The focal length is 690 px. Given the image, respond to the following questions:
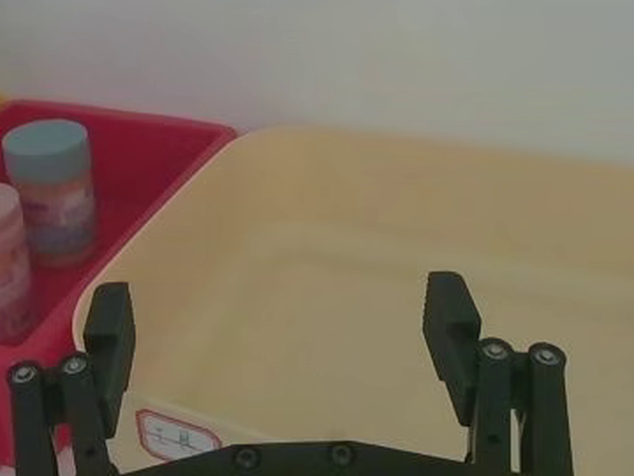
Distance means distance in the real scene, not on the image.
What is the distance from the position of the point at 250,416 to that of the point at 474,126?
0.212m

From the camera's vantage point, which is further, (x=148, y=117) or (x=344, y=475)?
(x=148, y=117)

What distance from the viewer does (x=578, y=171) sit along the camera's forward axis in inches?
15.67

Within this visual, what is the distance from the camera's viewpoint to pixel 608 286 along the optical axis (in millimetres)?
416

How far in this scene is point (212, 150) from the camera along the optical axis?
411mm

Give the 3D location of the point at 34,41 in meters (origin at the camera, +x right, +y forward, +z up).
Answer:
(-0.199, 0.460, 0.138)

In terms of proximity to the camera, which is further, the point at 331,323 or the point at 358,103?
the point at 358,103

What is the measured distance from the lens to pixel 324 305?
39.5 cm

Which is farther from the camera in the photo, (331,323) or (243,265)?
(243,265)

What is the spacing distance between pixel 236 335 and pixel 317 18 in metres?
0.191

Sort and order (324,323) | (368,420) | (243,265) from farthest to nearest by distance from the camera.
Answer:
1. (243,265)
2. (324,323)
3. (368,420)

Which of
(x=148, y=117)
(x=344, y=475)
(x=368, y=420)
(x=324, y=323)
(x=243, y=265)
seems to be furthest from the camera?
(x=148, y=117)

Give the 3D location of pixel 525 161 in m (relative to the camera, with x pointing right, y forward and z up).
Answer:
(0.117, 0.402, 0.044)

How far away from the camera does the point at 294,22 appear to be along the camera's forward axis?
41.1cm

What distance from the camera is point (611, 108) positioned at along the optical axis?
0.392 m

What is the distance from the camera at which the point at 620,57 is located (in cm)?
37.8

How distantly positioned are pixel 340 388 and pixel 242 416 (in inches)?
2.00

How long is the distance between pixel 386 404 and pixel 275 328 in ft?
0.237

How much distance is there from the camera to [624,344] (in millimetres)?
382

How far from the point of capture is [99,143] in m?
0.460

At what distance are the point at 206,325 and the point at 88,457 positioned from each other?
24.8 centimetres

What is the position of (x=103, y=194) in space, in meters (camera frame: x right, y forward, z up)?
(-0.150, 0.474, 0.030)

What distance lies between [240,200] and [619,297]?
0.223 metres
